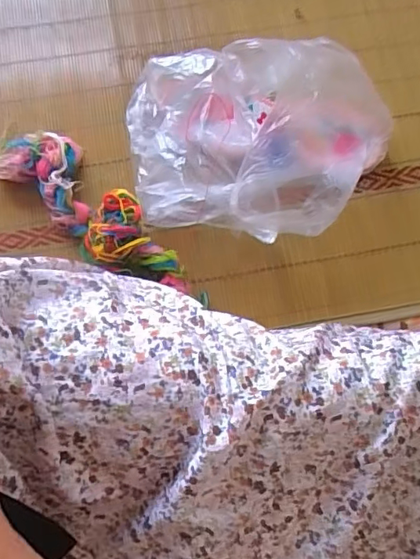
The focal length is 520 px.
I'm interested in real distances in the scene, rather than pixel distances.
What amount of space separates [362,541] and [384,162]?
380 millimetres

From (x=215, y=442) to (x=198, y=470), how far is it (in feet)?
0.09

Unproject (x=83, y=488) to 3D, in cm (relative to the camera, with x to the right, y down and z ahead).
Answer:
(-10.1, 16.6, 41.2)

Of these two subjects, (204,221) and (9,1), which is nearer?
(204,221)

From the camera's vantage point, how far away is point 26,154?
0.54m

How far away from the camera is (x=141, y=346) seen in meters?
0.41

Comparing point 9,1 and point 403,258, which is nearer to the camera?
point 403,258

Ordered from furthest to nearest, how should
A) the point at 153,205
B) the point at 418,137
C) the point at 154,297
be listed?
the point at 418,137 → the point at 153,205 → the point at 154,297

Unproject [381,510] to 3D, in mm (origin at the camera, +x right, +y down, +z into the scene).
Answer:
(155, 209, 472)

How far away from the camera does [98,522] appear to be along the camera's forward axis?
1.493 feet

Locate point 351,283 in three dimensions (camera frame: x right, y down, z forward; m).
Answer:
(0.145, 0.005, 0.539)

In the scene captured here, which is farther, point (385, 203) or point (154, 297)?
point (385, 203)

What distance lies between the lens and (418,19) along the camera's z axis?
625 mm

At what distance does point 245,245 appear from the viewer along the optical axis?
0.54 metres

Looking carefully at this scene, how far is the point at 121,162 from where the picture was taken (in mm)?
570

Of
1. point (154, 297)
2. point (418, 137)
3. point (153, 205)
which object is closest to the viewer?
point (154, 297)

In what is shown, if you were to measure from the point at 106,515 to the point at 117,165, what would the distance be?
35.2cm

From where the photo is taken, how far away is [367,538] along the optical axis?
0.47 m

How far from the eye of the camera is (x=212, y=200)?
54.7 cm

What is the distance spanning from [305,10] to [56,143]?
33.6 cm

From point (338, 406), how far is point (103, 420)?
0.604 ft

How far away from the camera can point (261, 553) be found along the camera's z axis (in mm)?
435

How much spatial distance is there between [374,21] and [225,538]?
1.908ft
